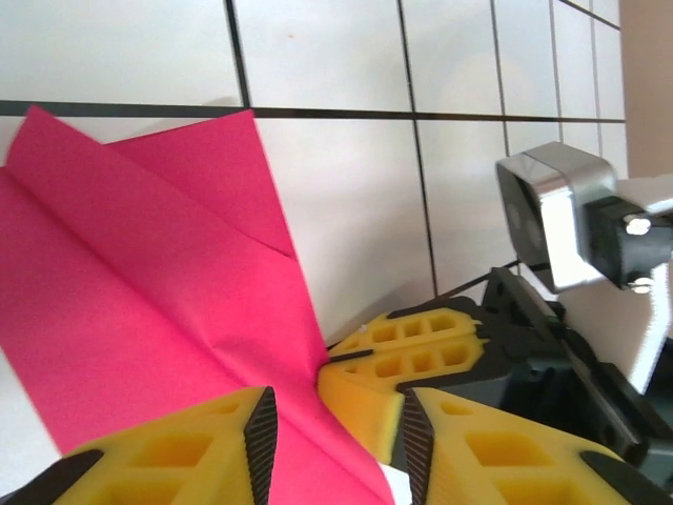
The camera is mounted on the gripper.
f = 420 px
What is the distance between the camera and the spot at pixel x=129, y=27?
(a) 35 mm (b) 126 mm (c) 66 mm
=> b
Give me the range from the camera to the spot at pixel x=58, y=413.
(a) 535 mm (b) 247 mm (c) 1156 mm (d) 114 mm
=> d
Say the depth of the spot at pixel x=464, y=155.
(a) 249 mm (b) 61 mm (c) 124 mm (d) 500 mm
=> a
In this picture, how far from the camera is the spot at pixel x=587, y=438?
(a) 50 mm (b) 82 mm (c) 135 mm (d) 223 mm
=> c
